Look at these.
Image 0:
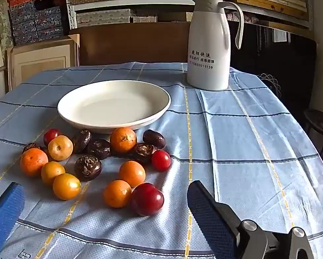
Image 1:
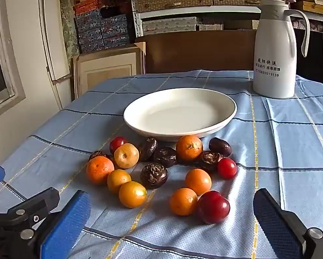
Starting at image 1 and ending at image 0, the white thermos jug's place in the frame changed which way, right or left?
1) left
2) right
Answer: 1)
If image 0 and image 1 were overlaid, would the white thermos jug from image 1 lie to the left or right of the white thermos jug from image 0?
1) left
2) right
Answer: 2)
